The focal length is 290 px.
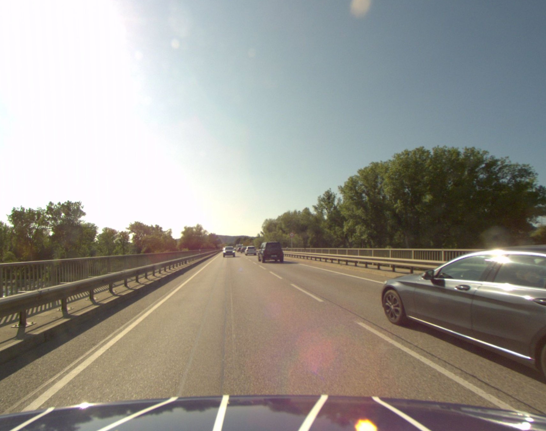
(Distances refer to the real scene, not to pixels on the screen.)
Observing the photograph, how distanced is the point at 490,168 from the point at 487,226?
626 inches

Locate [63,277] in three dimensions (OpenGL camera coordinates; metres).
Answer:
(-6.14, -1.79, -7.49)

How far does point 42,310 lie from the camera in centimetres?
445

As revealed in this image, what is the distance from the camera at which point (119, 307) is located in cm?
736

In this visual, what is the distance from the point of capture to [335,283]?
1205cm

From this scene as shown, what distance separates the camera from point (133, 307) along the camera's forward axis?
24.8 feet

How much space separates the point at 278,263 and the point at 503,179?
289 ft

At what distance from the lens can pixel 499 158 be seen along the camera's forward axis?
87100 millimetres

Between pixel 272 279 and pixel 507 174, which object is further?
pixel 507 174

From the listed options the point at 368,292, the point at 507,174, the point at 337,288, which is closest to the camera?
the point at 368,292

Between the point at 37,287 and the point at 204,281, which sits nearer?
the point at 37,287

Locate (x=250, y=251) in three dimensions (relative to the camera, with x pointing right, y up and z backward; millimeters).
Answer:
(-4364, -6570, -51188)

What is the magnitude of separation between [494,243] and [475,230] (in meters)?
9.40

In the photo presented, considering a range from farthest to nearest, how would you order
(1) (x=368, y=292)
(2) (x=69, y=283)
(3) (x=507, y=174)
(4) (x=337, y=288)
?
1. (3) (x=507, y=174)
2. (4) (x=337, y=288)
3. (1) (x=368, y=292)
4. (2) (x=69, y=283)

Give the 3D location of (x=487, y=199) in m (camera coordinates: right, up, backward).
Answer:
(51.80, 2.97, -83.24)

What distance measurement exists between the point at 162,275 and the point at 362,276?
10.1 m

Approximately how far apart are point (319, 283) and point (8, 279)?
10.3 meters

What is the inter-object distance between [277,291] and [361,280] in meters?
4.47

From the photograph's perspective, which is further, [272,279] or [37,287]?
[272,279]

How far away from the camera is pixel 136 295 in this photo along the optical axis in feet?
29.2

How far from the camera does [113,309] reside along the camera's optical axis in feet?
23.0

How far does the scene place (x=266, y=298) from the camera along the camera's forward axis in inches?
351

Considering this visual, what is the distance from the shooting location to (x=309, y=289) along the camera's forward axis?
1056 cm
